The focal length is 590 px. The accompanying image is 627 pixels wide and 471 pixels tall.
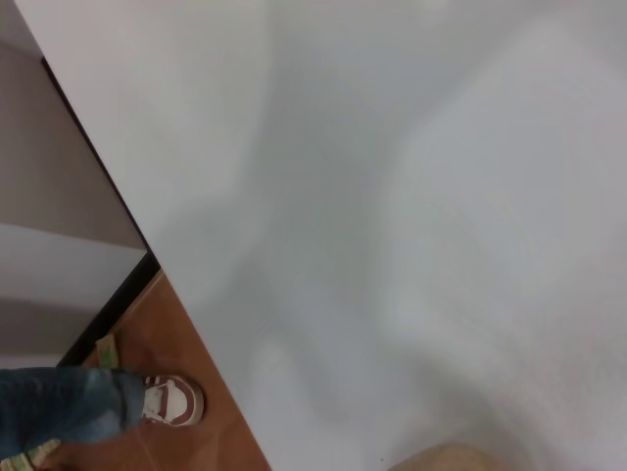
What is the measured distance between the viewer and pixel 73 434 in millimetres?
1183

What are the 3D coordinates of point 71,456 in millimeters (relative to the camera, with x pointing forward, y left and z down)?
(1562, 650, 573)

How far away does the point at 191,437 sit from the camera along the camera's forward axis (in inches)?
52.40

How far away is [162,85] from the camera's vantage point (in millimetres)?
362

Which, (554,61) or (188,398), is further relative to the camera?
(188,398)

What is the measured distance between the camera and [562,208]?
226 mm

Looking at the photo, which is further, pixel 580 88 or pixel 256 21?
pixel 256 21

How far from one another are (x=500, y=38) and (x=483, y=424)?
0.514ft

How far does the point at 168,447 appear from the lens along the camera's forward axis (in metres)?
1.36

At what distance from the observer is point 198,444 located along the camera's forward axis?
1317 millimetres

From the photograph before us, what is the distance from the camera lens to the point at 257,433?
28.5cm

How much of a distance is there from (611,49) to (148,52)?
0.27 metres

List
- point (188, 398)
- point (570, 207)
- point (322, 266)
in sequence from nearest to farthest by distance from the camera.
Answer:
point (570, 207) → point (322, 266) → point (188, 398)

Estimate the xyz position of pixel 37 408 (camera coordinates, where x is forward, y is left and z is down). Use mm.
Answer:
(1092, 515, 313)

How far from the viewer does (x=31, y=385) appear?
1112 millimetres

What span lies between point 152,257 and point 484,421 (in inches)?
50.95

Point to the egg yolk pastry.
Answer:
(452,459)
